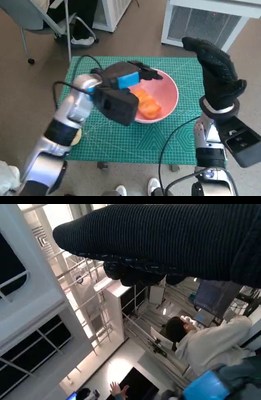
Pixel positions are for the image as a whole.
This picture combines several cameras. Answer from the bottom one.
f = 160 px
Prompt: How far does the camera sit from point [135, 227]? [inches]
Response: 2.8 inches.

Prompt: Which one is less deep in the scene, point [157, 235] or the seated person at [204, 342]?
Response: Point [157, 235].

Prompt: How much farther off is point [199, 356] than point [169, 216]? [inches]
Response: 43.2 inches.

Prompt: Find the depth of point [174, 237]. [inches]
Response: 2.6 inches.

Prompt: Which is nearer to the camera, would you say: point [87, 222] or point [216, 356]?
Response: Point [87, 222].

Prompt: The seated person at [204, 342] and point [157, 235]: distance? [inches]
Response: 48.9 inches.

